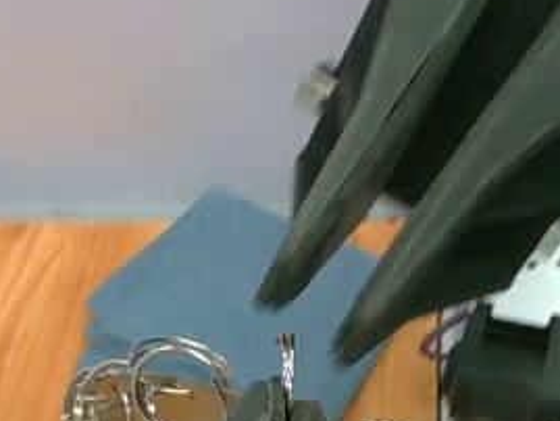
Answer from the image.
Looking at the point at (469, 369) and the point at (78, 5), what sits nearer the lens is the point at (469, 369).
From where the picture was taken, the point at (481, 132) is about 15.0 cm away.
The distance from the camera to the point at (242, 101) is 79.7 cm.
